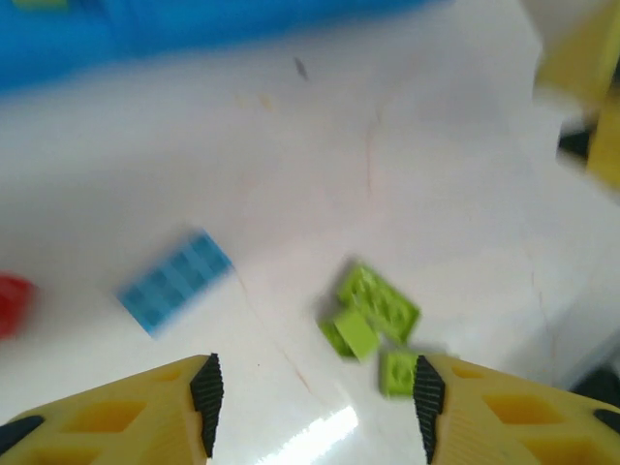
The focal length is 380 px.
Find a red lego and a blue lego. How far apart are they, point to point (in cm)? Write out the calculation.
Red lego: at (15, 290), depth ≈ 19.6 cm
Blue lego: at (199, 262), depth ≈ 23.3 cm
Gap across the image ≈ 8.6 cm
Depth gap = 23.3 − 19.6 = 3.7 cm
Total distance = √(gap across the image² + depth gap²) = √(8.6² + 3.7²) = 9.4 cm
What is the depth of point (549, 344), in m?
0.341
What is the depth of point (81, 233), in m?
0.231
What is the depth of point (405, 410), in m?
0.277
